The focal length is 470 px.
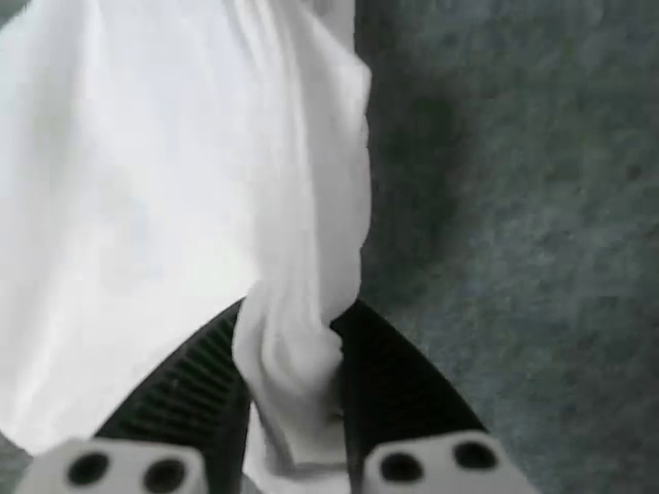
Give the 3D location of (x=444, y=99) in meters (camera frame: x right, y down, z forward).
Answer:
(0.034, -0.041, 0.135)

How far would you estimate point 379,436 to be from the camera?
0.08m

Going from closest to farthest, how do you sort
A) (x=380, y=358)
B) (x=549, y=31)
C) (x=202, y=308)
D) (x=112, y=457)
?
1. (x=112, y=457)
2. (x=380, y=358)
3. (x=549, y=31)
4. (x=202, y=308)

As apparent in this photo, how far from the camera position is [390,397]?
0.09 metres

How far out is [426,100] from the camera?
0.14 m

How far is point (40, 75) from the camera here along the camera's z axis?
0.14 meters

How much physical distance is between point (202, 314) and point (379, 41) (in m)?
0.10

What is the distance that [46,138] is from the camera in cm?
14.4

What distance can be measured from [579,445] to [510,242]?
8.0 cm

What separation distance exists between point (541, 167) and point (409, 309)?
59 millimetres

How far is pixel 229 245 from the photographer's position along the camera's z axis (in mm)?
142

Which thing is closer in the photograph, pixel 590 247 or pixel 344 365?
pixel 344 365

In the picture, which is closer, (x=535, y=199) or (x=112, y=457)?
(x=112, y=457)

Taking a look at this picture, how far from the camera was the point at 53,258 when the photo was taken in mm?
156

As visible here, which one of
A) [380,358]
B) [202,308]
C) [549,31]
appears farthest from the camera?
[202,308]

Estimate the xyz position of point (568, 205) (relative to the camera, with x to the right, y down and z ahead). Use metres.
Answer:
(0.073, -0.011, 0.140)

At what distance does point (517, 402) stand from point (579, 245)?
58 millimetres

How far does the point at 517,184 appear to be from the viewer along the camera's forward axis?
0.459ft

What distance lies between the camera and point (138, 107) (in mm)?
138

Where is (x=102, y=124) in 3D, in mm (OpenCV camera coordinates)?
(-67, -35, 142)

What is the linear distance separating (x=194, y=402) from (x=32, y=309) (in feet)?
0.34

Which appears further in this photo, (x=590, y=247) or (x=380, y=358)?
(x=590, y=247)

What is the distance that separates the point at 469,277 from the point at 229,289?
0.08 meters
